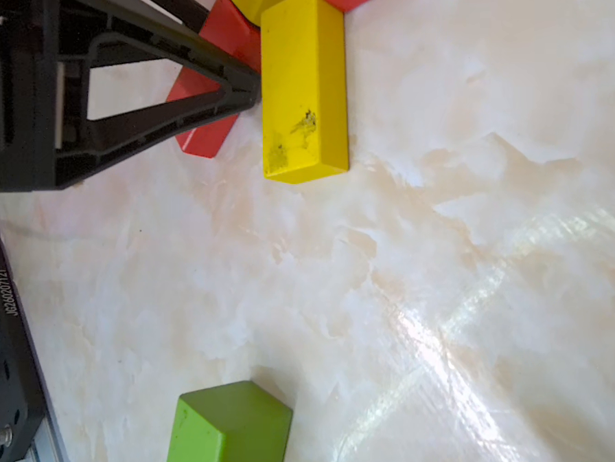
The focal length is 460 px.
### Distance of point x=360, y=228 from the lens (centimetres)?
~16.5cm

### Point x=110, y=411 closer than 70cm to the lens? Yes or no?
Yes

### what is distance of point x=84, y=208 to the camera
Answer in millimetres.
~327mm

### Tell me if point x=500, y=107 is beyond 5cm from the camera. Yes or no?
Yes

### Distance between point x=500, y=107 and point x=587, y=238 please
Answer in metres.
~0.045m

